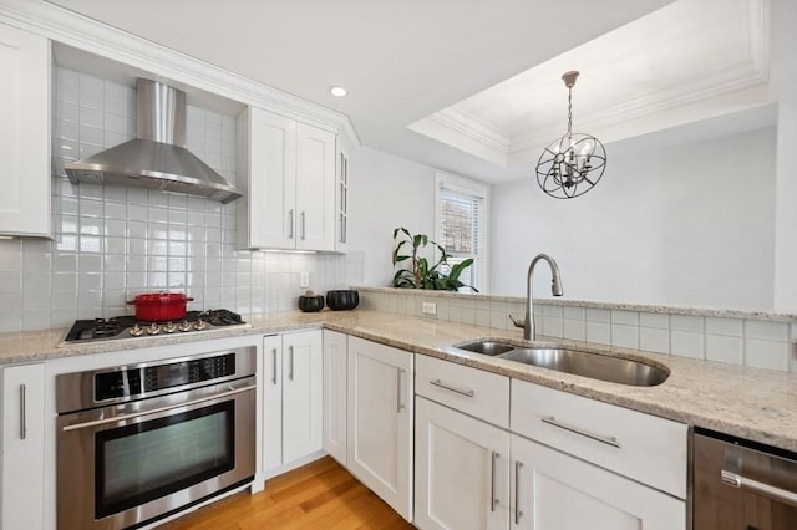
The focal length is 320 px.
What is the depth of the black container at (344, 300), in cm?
255.5
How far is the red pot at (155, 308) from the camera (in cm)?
169.9
